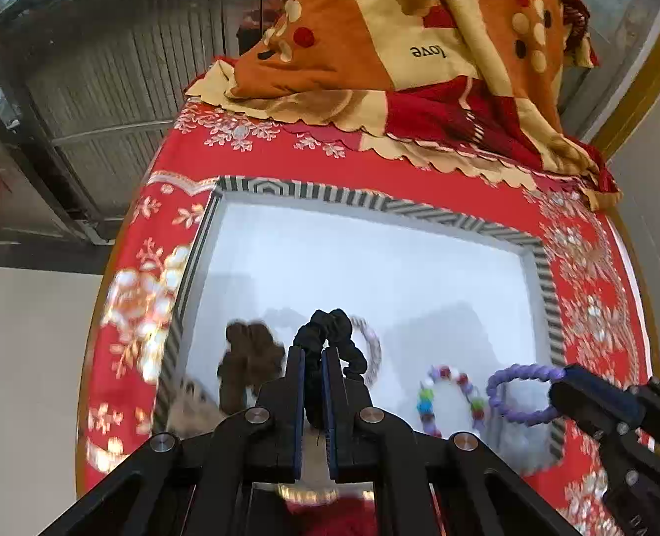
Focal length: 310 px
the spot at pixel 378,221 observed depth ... 28.0 centimetres
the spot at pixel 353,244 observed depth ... 26.9 centimetres
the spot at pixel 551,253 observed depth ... 31.9 centimetres
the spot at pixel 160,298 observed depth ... 22.2 centimetres
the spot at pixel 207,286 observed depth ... 23.3 centimetres
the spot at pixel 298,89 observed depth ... 34.3 centimetres
